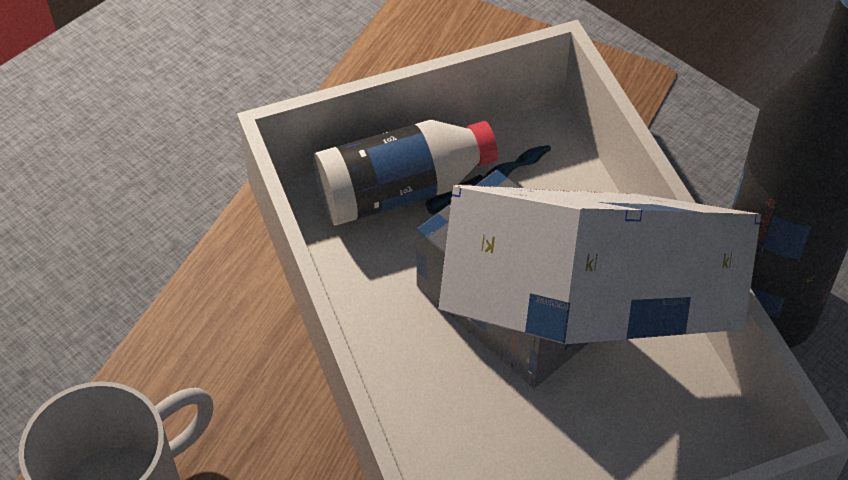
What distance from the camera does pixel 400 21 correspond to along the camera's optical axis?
1111mm

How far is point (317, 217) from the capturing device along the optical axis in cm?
98.5

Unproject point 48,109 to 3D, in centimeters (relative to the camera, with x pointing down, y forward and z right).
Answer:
(-10.1, 105.7, -29.1)

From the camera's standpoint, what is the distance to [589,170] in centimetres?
101.0

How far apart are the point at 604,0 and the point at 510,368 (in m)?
1.639

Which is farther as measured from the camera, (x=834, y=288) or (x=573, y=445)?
(x=834, y=288)

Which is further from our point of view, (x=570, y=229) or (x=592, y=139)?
(x=592, y=139)

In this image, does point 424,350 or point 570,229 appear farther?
point 424,350

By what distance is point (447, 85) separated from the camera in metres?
0.992

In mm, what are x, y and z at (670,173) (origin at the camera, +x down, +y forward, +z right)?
(-45, 914, 165)

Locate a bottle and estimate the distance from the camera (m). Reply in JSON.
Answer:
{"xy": [399, 167], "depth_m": 0.946}

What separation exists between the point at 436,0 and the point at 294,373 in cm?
37.3

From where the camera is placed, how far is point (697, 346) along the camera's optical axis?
3.005 ft

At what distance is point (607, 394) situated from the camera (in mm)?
894

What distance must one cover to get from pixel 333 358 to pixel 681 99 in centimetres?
38.5

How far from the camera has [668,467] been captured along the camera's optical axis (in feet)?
2.826

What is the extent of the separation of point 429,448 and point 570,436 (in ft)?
0.298

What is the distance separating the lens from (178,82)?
107.3 centimetres
